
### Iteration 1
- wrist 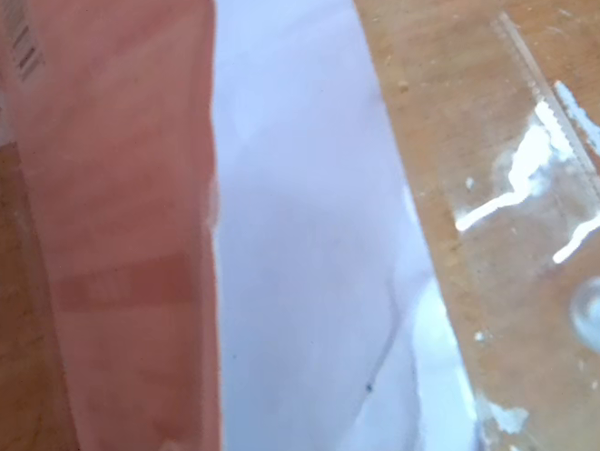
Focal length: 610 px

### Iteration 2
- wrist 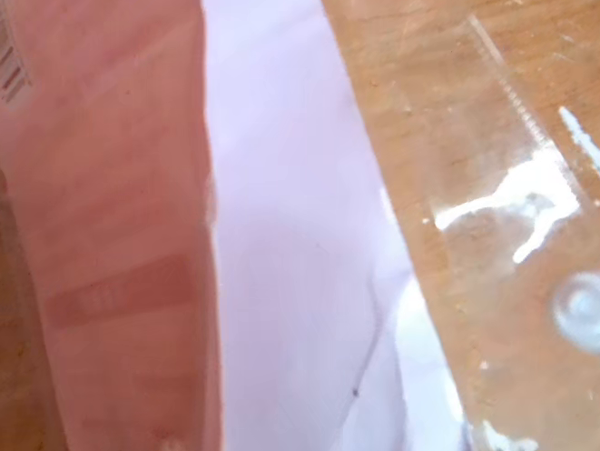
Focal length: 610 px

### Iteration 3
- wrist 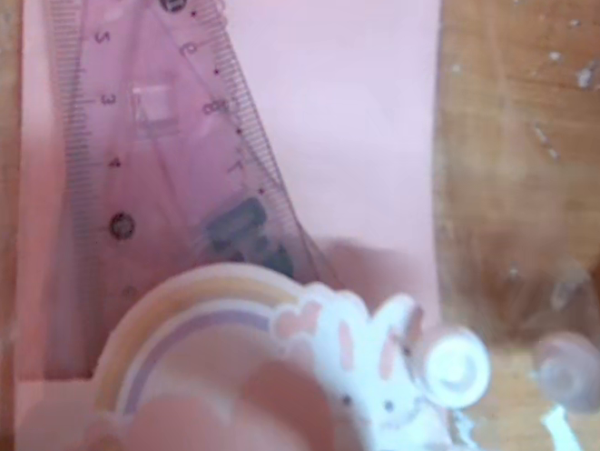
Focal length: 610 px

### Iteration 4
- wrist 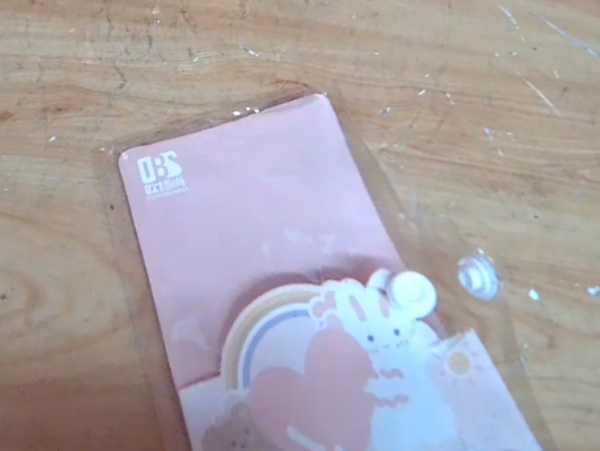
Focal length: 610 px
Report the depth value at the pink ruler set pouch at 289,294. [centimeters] Roughly 18.1 centimeters.
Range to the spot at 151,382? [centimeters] Roughly 17.3 centimeters.
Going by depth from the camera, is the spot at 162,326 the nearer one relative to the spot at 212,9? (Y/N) Y.
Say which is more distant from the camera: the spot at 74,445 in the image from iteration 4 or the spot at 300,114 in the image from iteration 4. The spot at 300,114 in the image from iteration 4.
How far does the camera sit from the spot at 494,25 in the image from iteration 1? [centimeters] Roughly 20.2 centimeters.
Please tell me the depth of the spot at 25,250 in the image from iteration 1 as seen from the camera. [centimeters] Roughly 13.0 centimeters.
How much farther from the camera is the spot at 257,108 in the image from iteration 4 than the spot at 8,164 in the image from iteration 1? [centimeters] 10.2 centimeters.
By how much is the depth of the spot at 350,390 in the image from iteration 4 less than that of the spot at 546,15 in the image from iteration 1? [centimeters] 4.1 centimeters.
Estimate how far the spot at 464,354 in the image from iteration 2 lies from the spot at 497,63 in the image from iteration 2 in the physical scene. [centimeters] Roughly 8.5 centimeters.
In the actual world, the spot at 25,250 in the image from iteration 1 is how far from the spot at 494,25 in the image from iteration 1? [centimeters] Roughly 15.5 centimeters.
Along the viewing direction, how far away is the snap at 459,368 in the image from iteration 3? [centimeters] Roughly 11.4 centimeters.
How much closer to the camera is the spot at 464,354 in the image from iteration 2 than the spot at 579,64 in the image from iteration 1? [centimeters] 3.6 centimeters.
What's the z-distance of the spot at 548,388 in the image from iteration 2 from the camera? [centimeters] Roughly 19.0 centimeters.
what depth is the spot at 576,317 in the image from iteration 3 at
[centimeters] Roughly 14.2 centimeters.
